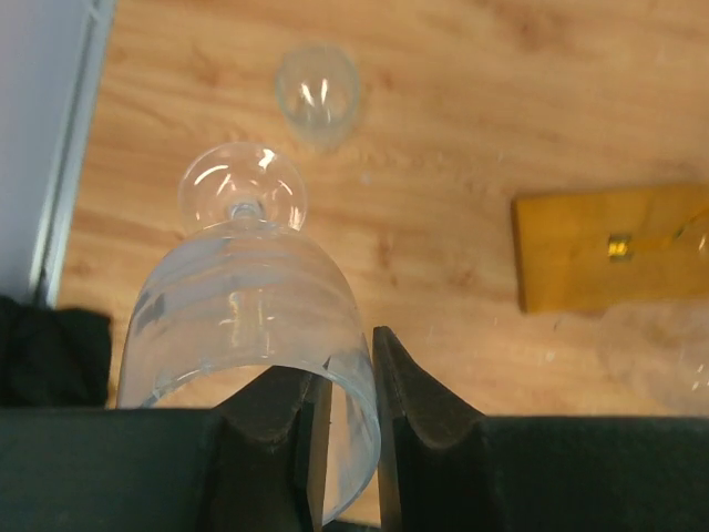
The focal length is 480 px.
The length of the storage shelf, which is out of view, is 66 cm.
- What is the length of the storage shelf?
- The storage shelf is 66 cm long.
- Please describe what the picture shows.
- A dark gripper holds the rim of a clear stemmed glass above a wood-grain surface, with other clear items and a yellowish-brown rectangular object nearby.
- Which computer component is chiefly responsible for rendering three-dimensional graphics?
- The graphics processing unit
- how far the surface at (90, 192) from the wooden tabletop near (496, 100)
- That's roughly 0.433 metres.
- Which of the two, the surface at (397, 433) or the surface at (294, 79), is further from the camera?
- The surface at (294, 79) is farther.
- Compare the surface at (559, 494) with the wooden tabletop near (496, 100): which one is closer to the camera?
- The surface at (559, 494).
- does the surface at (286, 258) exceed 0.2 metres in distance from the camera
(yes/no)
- no
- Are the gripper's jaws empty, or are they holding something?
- Holding something
